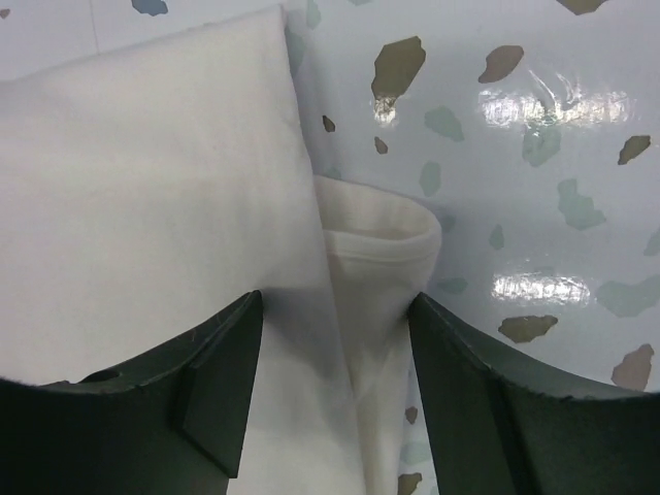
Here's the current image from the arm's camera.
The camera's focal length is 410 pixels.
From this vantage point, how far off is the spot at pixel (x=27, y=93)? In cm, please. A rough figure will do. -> 16 centimeters.
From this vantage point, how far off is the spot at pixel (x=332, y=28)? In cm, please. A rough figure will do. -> 13 centimeters.
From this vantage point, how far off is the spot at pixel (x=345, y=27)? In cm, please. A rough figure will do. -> 13 centimeters.
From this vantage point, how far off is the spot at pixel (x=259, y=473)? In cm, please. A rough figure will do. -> 17 centimeters.
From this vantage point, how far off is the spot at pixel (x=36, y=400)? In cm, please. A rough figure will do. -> 4 centimeters.
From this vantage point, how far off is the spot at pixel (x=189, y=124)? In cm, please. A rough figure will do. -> 15 centimeters.
